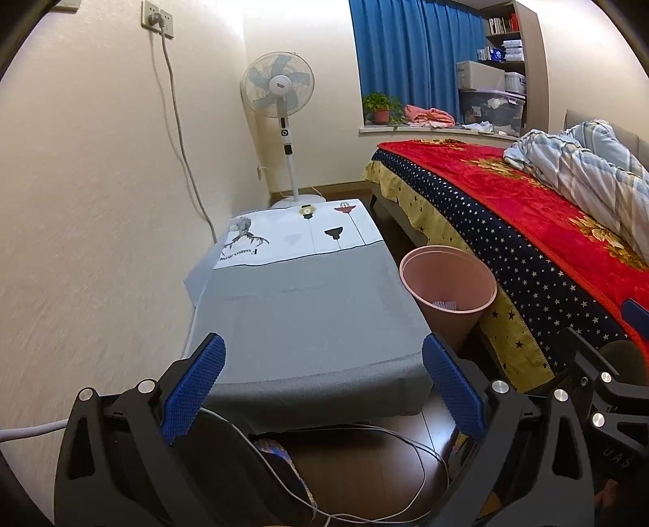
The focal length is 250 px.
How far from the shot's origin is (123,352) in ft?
0.832

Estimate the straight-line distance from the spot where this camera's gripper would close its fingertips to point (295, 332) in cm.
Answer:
33.4

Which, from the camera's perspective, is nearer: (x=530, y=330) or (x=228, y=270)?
(x=530, y=330)

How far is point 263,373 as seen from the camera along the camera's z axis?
1.240 ft

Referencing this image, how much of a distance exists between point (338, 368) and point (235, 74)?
4.743ft

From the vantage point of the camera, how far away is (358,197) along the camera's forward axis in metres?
1.813

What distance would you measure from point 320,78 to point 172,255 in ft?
5.338

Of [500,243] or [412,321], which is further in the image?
[500,243]

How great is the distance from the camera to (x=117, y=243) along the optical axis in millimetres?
280

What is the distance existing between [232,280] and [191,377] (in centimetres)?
54.8

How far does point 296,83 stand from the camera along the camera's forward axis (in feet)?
3.876

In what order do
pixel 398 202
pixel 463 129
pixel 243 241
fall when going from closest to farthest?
pixel 243 241
pixel 398 202
pixel 463 129

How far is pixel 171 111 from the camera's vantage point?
1.413ft

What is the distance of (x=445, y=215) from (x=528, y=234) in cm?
31.1

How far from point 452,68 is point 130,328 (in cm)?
312.9

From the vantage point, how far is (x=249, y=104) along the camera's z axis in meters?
1.210

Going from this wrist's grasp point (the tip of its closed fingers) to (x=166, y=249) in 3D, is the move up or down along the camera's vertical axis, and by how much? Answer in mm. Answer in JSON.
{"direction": "up", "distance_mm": 66}

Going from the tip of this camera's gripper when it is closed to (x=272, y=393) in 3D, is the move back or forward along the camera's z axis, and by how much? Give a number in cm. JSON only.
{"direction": "forward", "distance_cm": 22.0}

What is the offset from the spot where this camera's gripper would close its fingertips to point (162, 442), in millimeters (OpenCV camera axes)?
(-43, 13, -88)

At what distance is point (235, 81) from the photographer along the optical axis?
100.2cm

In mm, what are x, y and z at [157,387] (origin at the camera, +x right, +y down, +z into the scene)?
(-58, 42, 64)

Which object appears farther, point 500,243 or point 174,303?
point 500,243

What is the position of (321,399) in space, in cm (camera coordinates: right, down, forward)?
(-0.7, 21.3, 35.5)

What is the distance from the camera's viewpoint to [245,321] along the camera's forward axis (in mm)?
480

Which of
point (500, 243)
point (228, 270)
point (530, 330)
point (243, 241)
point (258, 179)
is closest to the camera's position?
point (530, 330)

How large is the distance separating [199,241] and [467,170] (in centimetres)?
88.8

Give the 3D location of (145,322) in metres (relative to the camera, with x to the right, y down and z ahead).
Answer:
(-0.295, 0.095, 0.324)
